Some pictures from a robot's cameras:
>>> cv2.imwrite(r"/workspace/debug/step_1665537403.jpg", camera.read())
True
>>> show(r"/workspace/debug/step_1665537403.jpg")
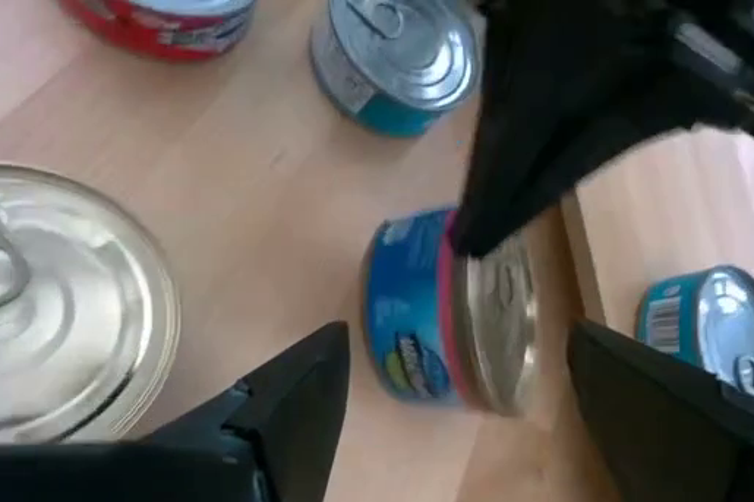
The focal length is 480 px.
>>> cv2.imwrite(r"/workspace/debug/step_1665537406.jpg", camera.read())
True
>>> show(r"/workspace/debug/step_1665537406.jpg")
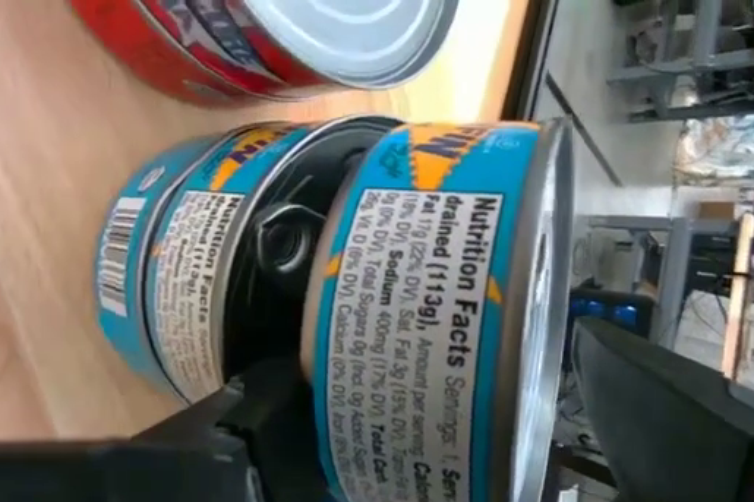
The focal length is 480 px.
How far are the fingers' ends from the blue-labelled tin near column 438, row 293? 1.7 inches
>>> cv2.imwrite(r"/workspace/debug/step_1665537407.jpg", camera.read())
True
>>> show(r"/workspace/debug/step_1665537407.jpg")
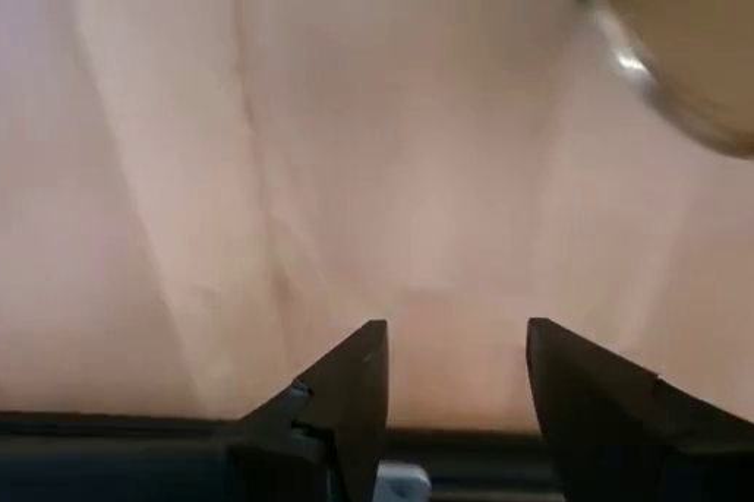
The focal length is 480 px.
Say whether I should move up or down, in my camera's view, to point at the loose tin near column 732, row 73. up
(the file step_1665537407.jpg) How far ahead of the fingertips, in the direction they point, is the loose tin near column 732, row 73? 1.9 inches
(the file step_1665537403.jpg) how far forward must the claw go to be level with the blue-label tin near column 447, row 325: 1.6 inches
